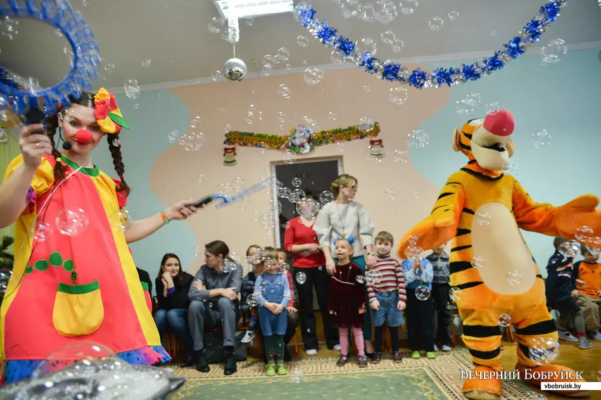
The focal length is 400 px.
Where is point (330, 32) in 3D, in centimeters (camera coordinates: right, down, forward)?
(18, -102, 241)

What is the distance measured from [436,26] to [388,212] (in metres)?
2.15

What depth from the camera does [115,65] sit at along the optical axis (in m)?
3.84

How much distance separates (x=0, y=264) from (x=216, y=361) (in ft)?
6.18

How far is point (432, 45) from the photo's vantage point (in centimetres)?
406

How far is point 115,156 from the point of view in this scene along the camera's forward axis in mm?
1310

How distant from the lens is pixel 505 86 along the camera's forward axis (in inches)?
165

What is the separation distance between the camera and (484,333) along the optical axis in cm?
189

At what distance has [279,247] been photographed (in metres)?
4.42

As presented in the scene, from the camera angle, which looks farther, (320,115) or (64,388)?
(320,115)

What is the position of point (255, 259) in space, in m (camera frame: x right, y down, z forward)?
(-0.34, 0.44, 2.98)

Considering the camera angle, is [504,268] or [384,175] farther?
[384,175]

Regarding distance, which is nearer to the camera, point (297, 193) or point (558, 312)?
point (297, 193)

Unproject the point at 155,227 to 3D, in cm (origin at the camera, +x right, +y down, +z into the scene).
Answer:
(-48, 9, 132)

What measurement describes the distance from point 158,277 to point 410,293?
220cm

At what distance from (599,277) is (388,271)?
1908 mm

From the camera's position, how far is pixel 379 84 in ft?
14.3

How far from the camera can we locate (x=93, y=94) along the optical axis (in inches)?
45.8

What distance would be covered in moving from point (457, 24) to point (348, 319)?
9.35ft

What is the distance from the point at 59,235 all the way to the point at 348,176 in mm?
2275

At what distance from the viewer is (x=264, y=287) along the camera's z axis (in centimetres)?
314

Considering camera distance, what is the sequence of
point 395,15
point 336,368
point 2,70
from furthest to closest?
point 336,368, point 395,15, point 2,70

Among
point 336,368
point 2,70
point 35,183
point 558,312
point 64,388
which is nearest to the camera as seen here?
point 64,388
